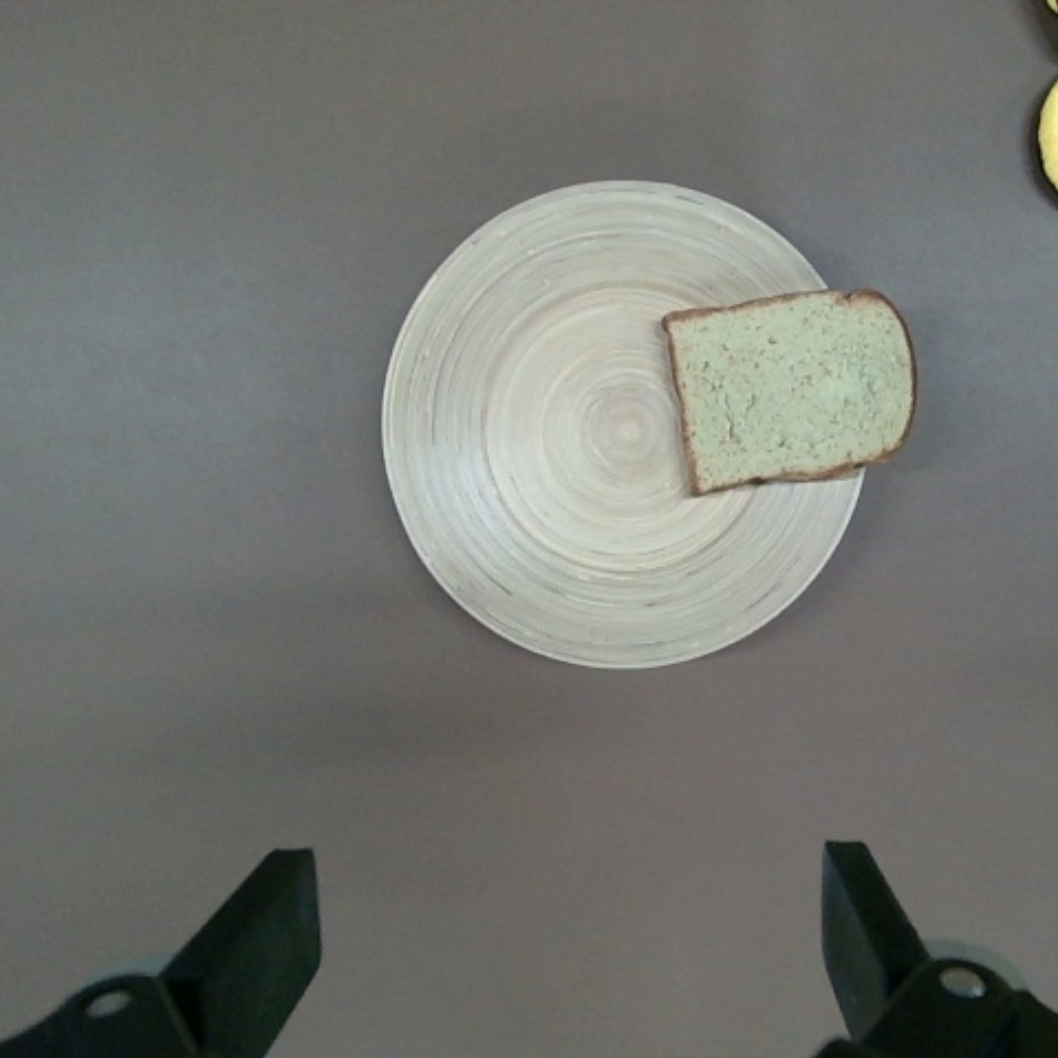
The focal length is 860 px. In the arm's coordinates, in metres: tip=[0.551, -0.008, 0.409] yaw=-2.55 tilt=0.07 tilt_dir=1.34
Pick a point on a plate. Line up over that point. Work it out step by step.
Plate: pixel (530, 417)
Where the gripper would land: (646, 547)
Gap right in the picture ≈ -0.075 m
Gap up in the picture ≈ 0.086 m
Picture right, in the arm's axes = (cos(yaw), sin(yaw)) = (cos(-2.55), sin(-2.55)) = (-0.830, -0.558)
Picture up, in the arm's axes = (-sin(yaw), cos(yaw)) = (0.558, -0.830)
Move = gap right × picture right + gap up × picture up = -0.075 × (-0.830, -0.558) + 0.086 × (0.558, -0.830) = (0.110, -0.030) m
New position = tip + move = (0.551, -0.008) + (0.110, -0.030) = (0.661, -0.038) m
Length of the move = √(0.110² + (-0.030)²) = 0.114 m
Lined up before moving (within 0.02 m)? 0.114 ≥ 0.02, so no
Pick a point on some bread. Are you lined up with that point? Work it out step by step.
Bread: pixel (794, 384)
Where the gripper would land: (646, 547)
Gap right in the picture ≈ 0.092 m
Gap up in the picture ≈ 0.102 m
Picture right, in the arm's axes = (cos(yaw), sin(yaw)) = (cos(-2.55), sin(-2.55)) = (-0.830, -0.558)
Picture up, in the arm's axes = (-sin(yaw), cos(yaw)) = (0.558, -0.830)
Move = gap right × picture right + gap up × picture up = 0.092 × (-0.830, -0.558) + 0.102 × (0.558, -0.830) = (-0.019, -0.136) m
New position = tip + move = (0.551, -0.008) + (-0.019, -0.136) = (0.532, -0.144) m
Length of the move = √((-0.019)² + (-0.136)²) = 0.137 m
Lined up (within 0.02 m)? 0.137 ≥ 0.02, so no
